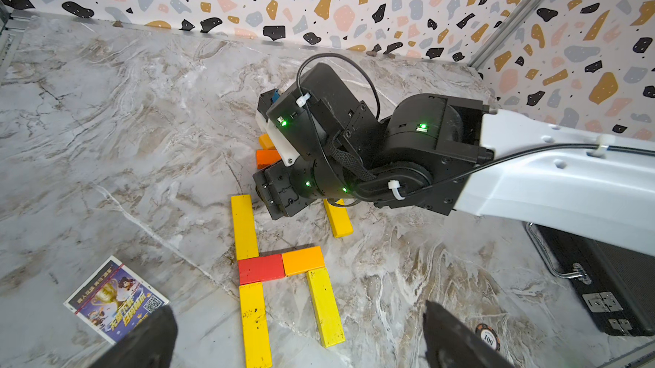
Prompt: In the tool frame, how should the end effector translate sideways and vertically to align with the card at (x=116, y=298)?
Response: left by 20.6 cm, then down by 15.6 cm

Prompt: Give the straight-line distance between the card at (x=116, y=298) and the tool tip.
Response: 29.0 cm

